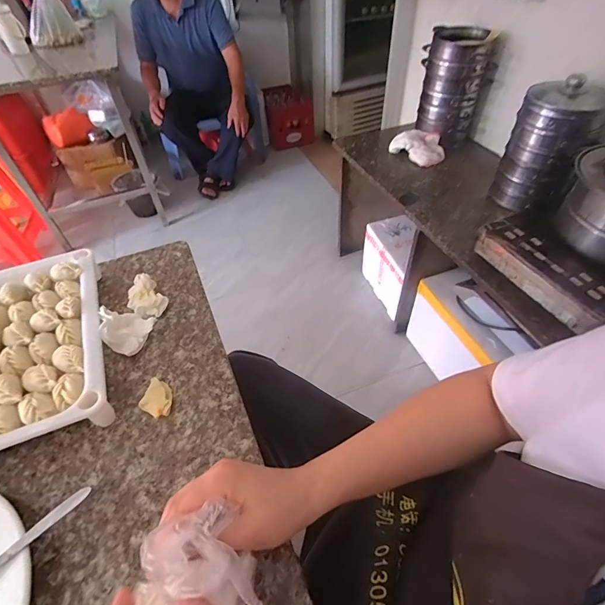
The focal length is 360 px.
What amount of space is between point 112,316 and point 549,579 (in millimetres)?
446

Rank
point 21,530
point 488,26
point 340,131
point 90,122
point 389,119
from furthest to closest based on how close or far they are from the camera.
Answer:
point 340,131
point 90,122
point 389,119
point 488,26
point 21,530

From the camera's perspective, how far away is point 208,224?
174.5 centimetres

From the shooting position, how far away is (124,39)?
6.740ft

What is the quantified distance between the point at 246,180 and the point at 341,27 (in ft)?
3.128

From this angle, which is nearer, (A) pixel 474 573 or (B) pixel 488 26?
(A) pixel 474 573

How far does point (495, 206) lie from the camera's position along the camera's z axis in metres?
0.997

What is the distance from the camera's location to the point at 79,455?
14.10 inches

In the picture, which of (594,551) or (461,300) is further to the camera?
(461,300)

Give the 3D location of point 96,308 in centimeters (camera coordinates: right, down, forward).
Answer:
(-24.5, 0.7, 42.9)

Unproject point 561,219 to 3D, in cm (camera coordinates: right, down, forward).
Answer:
(54.7, -17.6, 75.8)

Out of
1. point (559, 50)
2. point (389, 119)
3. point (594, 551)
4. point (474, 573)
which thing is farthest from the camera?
point (389, 119)

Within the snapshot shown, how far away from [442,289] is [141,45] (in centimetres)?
195.1

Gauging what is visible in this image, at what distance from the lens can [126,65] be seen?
2131mm

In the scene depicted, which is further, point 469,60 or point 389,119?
point 389,119

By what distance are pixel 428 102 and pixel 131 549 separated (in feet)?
4.323

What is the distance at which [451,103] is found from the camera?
110.9 cm

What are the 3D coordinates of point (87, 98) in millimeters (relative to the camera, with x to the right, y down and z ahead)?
(-1244, -1183, 2076)

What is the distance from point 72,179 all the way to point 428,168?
196.7cm

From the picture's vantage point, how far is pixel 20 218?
6.028ft

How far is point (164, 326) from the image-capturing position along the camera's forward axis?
0.460m

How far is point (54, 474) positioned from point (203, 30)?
199.7cm

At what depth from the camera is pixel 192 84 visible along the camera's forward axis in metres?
1.921
